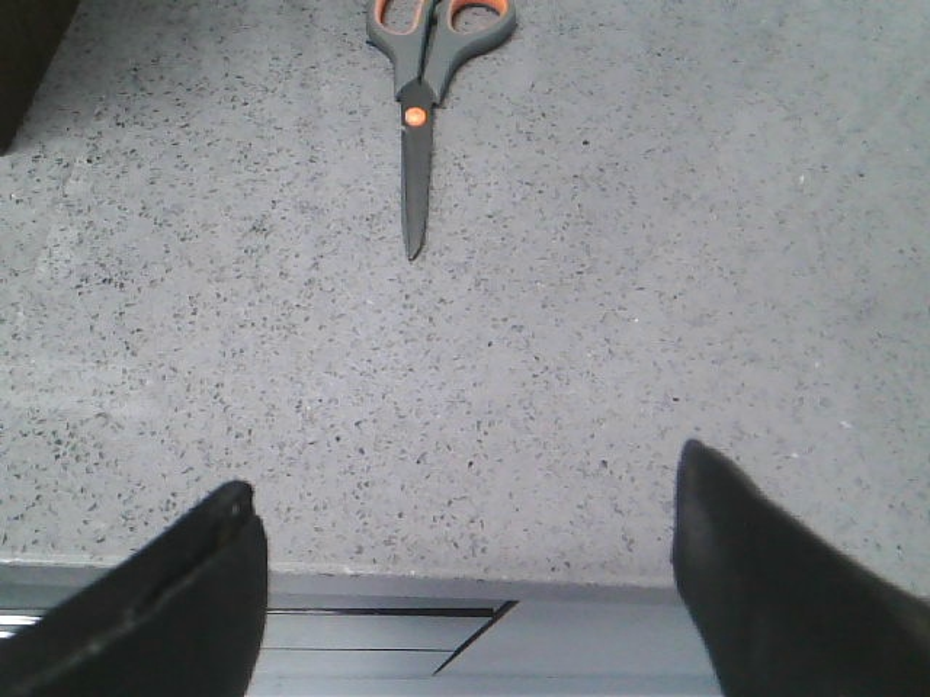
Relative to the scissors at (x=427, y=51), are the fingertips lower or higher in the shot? In the shot, the fingertips appear lower than the scissors at (x=427, y=51).
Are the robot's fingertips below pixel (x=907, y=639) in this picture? No.
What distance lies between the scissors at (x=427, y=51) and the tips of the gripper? Around 32.0 cm, I'd say.
